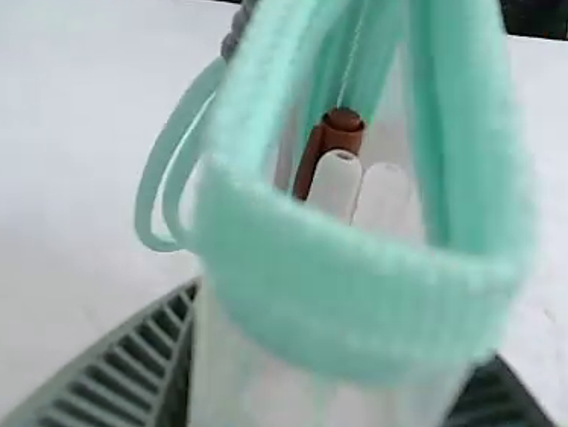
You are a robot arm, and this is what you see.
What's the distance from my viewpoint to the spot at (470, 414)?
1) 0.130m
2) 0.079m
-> 1
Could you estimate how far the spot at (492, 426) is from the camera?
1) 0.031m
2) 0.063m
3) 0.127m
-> 3
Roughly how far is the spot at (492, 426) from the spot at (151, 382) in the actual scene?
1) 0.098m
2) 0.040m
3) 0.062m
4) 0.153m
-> 3
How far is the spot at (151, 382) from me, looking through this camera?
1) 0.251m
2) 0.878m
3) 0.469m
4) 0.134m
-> 4
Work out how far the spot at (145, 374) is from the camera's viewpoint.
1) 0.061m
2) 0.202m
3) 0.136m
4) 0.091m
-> 3
